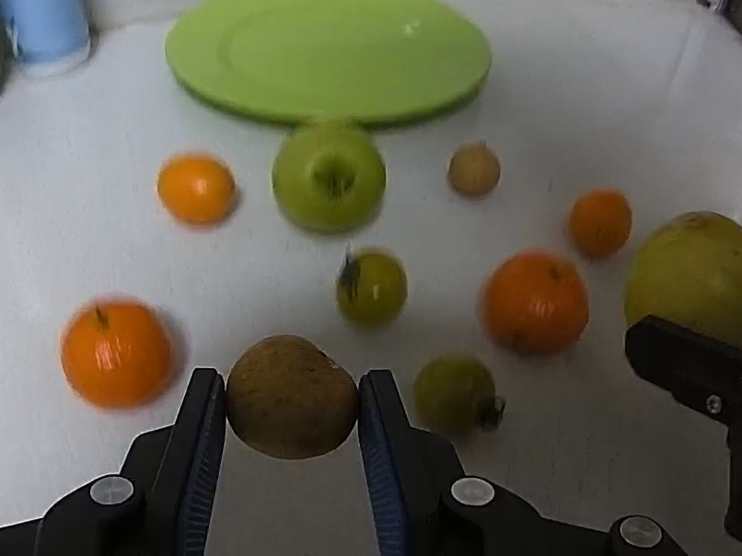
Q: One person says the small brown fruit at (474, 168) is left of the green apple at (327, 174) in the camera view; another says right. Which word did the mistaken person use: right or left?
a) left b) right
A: a)
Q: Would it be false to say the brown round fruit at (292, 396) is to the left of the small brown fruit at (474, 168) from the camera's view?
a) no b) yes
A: a)
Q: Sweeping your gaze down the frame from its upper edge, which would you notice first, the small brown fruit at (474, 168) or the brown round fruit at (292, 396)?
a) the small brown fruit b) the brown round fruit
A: a)
